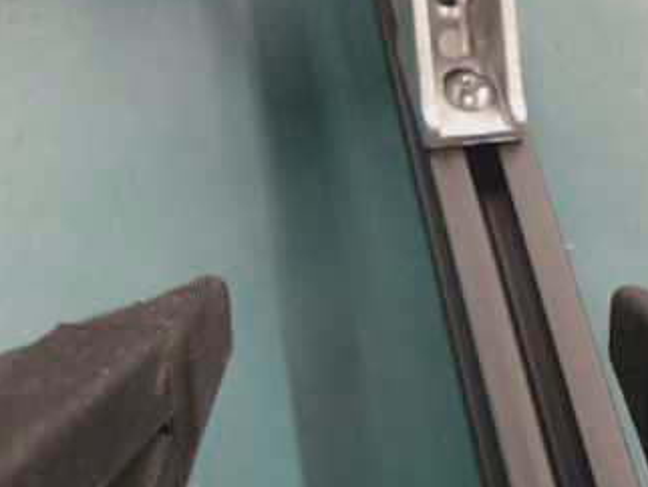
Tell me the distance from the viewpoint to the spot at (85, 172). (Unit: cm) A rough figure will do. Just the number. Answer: 27
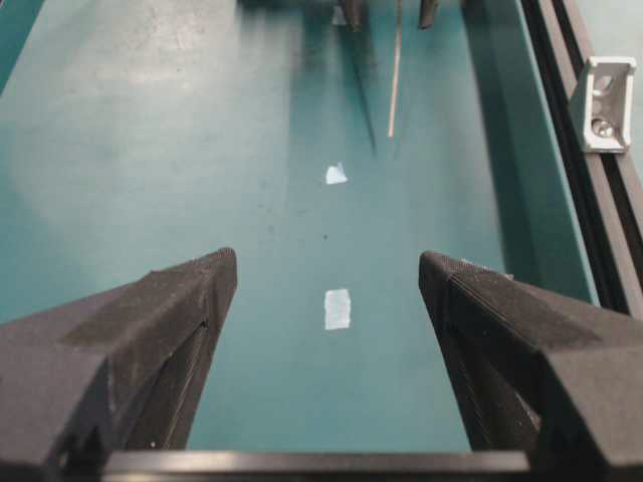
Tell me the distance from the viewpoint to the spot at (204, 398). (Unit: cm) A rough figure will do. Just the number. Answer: 23
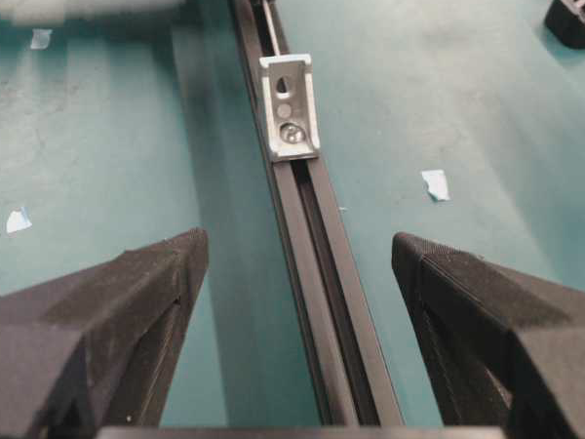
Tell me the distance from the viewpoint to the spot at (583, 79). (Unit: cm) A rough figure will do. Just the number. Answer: 33
